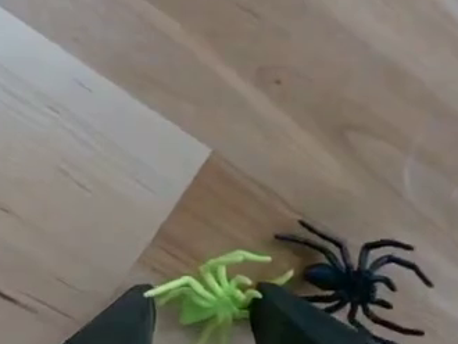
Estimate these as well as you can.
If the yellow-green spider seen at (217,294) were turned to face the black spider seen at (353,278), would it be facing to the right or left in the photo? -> right
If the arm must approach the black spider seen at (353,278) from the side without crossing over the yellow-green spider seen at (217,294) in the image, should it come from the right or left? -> right
